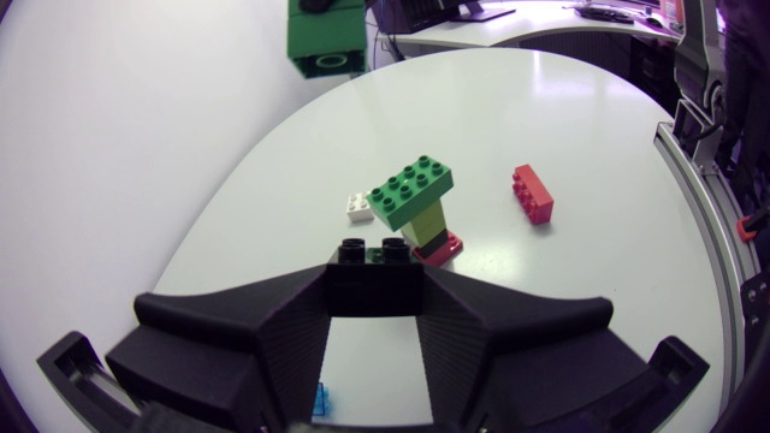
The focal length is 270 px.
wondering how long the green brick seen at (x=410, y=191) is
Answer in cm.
6.4
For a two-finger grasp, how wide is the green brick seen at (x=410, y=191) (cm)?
3.5
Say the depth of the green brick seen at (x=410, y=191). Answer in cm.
19.7
